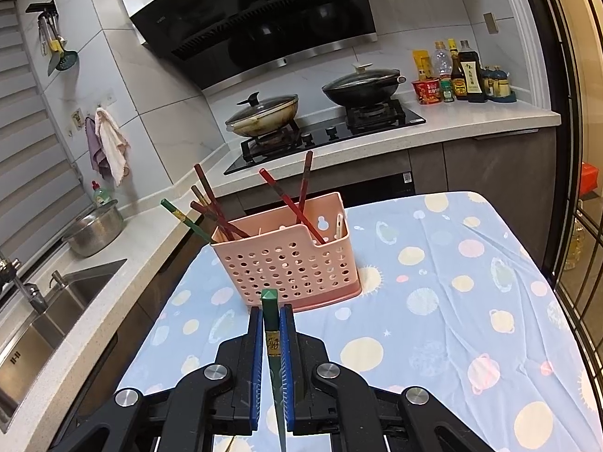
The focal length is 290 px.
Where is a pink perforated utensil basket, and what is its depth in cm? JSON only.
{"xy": [310, 275], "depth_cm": 39.8}
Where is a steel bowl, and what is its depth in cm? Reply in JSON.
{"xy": [94, 229], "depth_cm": 88.2}
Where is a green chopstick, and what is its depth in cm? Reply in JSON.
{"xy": [197, 229], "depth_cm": 36.9}
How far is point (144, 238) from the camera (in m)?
0.804
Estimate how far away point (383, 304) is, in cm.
38.0
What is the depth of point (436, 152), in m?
0.757
